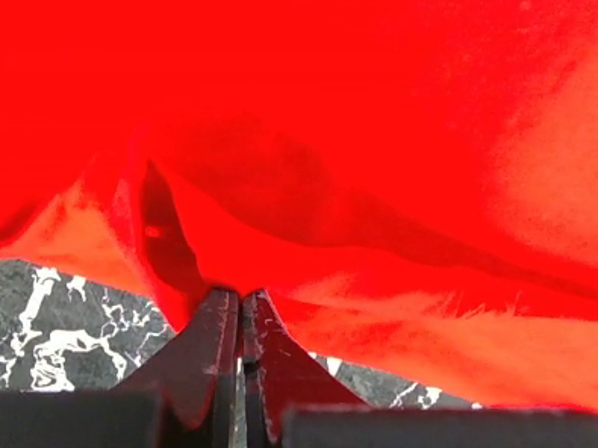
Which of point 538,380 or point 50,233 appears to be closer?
point 50,233

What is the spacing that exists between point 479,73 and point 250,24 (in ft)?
0.345

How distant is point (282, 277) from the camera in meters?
0.270

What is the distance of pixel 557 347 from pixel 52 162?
0.280 m

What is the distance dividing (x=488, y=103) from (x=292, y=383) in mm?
225

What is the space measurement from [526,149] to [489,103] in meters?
0.032

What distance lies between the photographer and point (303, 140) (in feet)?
0.890

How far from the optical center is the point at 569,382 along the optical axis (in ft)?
1.140

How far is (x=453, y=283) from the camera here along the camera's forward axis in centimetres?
30.6

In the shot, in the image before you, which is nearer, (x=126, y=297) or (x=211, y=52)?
(x=211, y=52)

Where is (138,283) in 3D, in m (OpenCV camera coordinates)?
(-0.078, 0.029, 0.279)

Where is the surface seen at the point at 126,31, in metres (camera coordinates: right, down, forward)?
(-0.071, -0.080, 0.238)

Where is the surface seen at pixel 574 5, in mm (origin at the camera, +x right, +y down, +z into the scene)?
(120, -95, 265)

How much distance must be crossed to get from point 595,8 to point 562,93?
3.8 centimetres

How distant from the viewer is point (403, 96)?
0.270 m

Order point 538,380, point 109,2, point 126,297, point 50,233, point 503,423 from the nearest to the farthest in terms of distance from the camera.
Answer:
point 503,423 → point 109,2 → point 50,233 → point 126,297 → point 538,380

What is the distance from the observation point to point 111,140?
0.257 meters

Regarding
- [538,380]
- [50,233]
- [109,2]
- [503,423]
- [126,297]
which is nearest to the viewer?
[503,423]

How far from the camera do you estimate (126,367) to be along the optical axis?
311 millimetres

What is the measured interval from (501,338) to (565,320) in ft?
0.117

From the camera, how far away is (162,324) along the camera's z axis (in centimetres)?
30.4

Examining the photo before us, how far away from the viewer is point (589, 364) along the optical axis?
1.129 ft

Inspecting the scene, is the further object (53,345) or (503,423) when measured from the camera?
(53,345)
